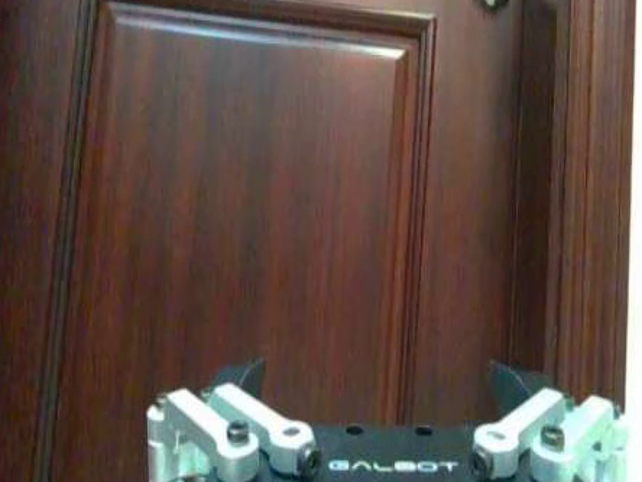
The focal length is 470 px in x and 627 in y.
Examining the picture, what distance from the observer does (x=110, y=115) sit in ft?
1.973

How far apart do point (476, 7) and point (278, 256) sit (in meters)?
0.352

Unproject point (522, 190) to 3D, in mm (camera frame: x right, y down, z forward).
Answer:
(246, -46, 555)

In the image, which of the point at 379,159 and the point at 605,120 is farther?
the point at 379,159

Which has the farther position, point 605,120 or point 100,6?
point 100,6

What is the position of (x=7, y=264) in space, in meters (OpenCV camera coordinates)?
(-0.377, 0.020, 0.593)

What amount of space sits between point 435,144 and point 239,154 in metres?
0.249

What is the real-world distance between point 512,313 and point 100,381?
0.501m

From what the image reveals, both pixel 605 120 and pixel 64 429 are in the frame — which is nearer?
pixel 605 120

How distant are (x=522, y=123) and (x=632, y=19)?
0.143 m

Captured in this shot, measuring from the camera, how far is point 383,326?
58.0 centimetres

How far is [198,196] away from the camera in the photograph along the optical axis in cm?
59.4

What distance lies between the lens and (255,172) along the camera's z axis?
59.3 cm

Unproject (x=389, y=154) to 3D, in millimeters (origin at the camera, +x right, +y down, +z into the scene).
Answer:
(88, -83, 589)

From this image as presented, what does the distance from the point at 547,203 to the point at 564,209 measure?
0.069ft

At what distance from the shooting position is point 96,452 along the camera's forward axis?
0.585m

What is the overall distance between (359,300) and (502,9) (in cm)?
34.0

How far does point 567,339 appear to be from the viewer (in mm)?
456

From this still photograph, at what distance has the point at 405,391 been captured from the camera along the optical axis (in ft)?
1.873

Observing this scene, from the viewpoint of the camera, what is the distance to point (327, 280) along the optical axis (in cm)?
58.6

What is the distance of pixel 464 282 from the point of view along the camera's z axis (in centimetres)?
57.7
